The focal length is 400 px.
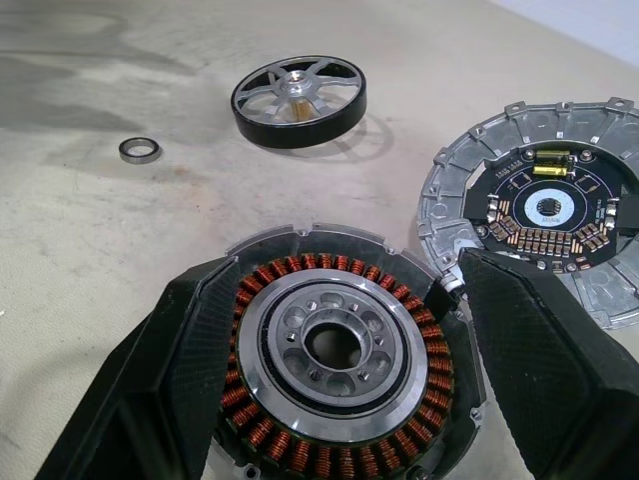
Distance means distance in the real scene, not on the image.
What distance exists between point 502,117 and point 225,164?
116 mm

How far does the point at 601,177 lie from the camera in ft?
0.361

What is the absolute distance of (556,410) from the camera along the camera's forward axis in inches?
2.44

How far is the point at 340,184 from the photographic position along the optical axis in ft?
0.593

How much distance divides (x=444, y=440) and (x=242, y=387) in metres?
0.049

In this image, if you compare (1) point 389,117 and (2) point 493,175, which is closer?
(2) point 493,175

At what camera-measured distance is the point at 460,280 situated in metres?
0.109

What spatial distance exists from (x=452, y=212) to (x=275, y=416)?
79mm

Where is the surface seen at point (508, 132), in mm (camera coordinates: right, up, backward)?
(62, 34, -125)

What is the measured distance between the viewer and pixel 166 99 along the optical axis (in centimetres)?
22.0

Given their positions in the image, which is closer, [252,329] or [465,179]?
[252,329]

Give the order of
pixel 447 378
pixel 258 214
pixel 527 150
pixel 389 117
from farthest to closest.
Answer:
pixel 389 117
pixel 258 214
pixel 527 150
pixel 447 378

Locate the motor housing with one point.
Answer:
[335,354]

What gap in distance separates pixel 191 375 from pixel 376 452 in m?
0.047

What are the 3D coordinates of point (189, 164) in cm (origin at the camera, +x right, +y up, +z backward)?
(-5.7, 3.4, -17.7)

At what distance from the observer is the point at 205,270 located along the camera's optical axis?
8.6 cm

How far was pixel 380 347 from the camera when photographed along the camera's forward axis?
0.329ft

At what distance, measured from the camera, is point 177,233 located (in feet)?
0.482
